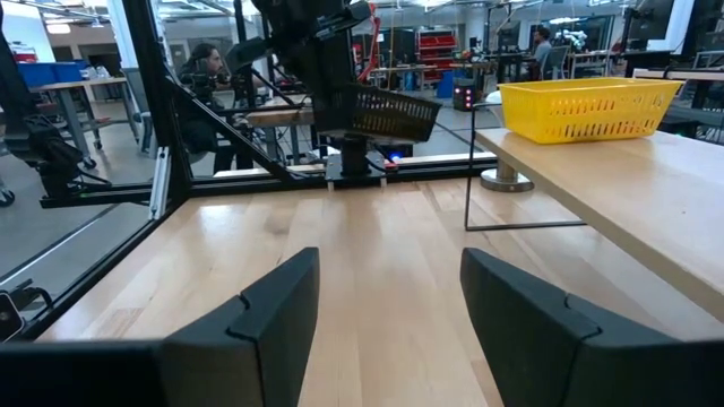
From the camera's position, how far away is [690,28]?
2.98 meters

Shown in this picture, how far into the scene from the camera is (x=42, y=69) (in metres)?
3.50

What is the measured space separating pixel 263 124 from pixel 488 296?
1936mm

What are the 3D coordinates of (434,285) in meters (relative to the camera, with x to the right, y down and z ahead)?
(0.084, 0.096, 0.416)

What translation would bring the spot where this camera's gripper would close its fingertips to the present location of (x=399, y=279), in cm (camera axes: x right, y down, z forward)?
(3.5, 7.4, 32.1)

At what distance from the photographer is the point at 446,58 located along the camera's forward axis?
4.89m

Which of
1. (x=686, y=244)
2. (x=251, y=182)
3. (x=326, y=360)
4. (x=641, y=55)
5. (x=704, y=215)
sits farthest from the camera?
(x=641, y=55)

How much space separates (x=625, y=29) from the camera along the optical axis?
11.127ft

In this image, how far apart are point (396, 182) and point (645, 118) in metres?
0.44

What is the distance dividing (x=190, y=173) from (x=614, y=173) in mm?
724

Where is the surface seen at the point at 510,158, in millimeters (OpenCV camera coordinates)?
(145, -40, 354)

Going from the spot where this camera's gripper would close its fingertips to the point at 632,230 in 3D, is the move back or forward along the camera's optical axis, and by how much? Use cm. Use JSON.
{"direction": "forward", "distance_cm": 8.8}

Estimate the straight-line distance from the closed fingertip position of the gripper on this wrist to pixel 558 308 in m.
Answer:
0.05

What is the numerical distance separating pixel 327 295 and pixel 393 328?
0.294ft

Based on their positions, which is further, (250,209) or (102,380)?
(250,209)

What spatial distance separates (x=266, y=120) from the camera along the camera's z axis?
1889 millimetres

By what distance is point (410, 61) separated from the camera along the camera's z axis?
16.033 ft

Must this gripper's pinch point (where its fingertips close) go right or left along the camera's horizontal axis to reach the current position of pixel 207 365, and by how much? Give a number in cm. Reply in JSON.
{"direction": "left", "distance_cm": 2.8}

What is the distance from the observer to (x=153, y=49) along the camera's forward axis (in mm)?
649

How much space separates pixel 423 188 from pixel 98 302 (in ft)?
1.76

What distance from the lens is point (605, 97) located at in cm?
36.2

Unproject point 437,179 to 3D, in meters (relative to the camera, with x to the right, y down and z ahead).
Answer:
(0.158, -0.045, 0.759)

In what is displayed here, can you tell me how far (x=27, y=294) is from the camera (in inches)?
15.52

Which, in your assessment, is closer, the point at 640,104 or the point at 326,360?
the point at 326,360

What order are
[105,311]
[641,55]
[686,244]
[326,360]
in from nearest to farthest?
1. [686,244]
2. [326,360]
3. [105,311]
4. [641,55]

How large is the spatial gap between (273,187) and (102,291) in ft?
1.18

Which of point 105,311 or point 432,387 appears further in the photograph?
point 105,311
